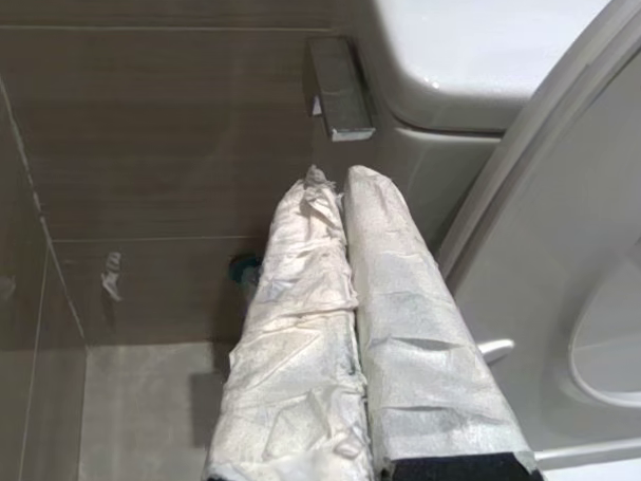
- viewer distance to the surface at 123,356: 104.6 cm
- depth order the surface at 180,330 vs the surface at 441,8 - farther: The surface at 180,330
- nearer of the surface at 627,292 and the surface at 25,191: The surface at 627,292
